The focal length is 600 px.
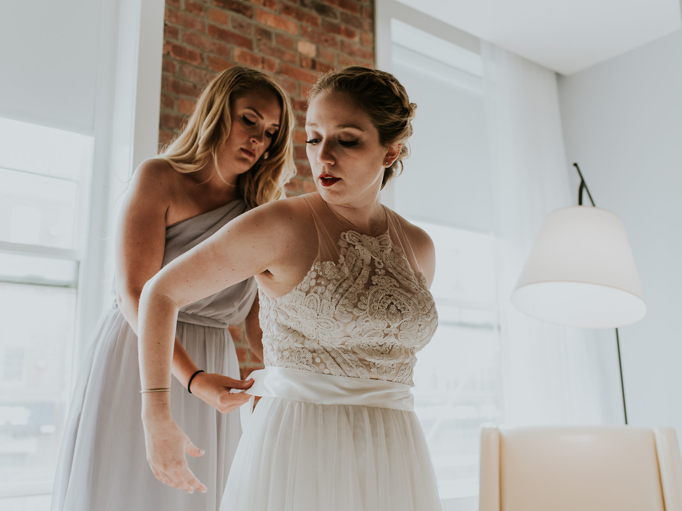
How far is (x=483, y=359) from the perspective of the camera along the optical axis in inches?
152

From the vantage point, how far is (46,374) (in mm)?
2396

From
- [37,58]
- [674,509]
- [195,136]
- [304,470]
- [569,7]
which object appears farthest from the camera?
[569,7]

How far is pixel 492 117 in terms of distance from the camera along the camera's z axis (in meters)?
4.12

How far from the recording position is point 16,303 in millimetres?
2394

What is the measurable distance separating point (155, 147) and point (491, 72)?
2.60 m

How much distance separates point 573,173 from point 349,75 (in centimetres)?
370

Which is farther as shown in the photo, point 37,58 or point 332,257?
point 37,58

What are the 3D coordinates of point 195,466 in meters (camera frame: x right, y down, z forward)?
(-0.36, 0.53, 1.50)

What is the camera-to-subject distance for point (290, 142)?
1.77 m

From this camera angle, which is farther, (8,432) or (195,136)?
(8,432)

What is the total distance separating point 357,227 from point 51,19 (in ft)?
6.64

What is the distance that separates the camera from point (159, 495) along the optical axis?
1.44m

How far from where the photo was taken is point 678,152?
12.8 ft

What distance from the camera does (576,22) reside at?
13.0 feet

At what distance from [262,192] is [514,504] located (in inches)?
55.7

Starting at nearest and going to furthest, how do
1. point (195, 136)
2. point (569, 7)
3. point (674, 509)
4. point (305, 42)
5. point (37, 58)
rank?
point (195, 136) → point (674, 509) → point (37, 58) → point (305, 42) → point (569, 7)

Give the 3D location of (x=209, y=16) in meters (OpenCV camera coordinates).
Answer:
(-0.62, -1.13, 2.84)

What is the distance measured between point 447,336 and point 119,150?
2.19 meters

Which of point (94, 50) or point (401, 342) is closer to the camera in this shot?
point (401, 342)

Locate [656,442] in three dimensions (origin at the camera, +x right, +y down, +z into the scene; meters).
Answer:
(1.11, 0.66, 2.15)

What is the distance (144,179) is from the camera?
153cm

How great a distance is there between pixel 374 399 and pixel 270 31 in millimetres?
2407
